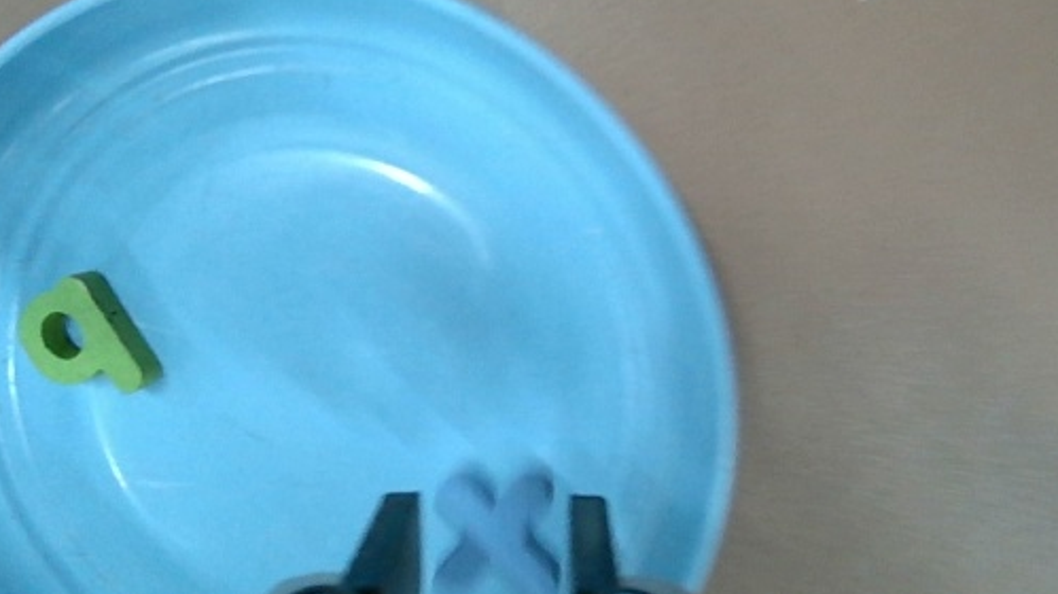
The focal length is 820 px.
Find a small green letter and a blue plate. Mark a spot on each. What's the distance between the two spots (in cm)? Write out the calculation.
Small green letter: at (104, 342), depth: about 19.8 cm
Blue plate: at (401, 264), depth: about 19.6 cm
Gap in the image plane: about 7.5 cm
Depth gap = 19.8 - 19.6 = 0.2 cm
Distance = sqrt(gap in the image plane^2 + depth gap^2) = sqrt(7.5^2 + 0.2^2) = 7.5 cm
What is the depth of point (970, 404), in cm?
19.7
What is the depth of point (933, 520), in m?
0.202
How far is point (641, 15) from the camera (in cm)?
18.8
